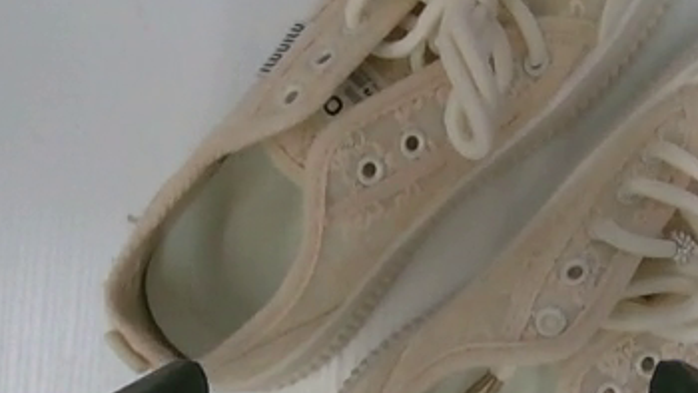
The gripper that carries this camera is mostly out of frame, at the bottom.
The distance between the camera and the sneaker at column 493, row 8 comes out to 8.6 in.
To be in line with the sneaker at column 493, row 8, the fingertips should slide 0.7 in right.
